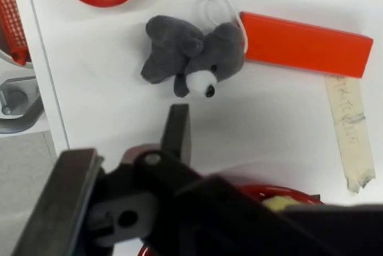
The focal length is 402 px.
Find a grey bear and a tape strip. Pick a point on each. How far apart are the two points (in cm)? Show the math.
Grey bear: at (171, 46), depth ≈ 24.0 cm
Tape strip: at (350, 130), depth ≈ 30.4 cm
Offset across the image ≈ 13.9 cm
Depth offset = 30.4 − 24.0 = 6.4 cm
Total distance = √(offset across the image² + depth offset²) = √(13.9² + 6.4²) = 15.3 cm
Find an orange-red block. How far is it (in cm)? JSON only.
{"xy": [305, 43], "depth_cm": 26.6}
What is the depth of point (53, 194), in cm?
9.8
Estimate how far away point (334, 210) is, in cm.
9.6
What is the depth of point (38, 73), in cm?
26.7
